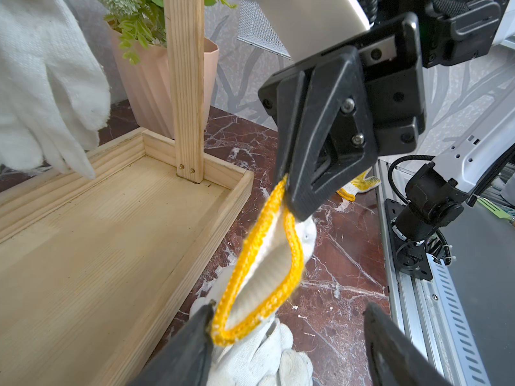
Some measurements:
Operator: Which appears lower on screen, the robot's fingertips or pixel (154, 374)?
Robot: Pixel (154, 374) is lower in the camera image.
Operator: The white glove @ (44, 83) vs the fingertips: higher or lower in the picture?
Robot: The white glove @ (44, 83) is higher in the picture.
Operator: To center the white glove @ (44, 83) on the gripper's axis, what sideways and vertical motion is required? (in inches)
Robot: Move 7.4in to the left and 3.3in up.
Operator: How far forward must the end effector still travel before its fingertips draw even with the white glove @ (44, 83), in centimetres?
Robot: 12.2cm in the pointing direction.
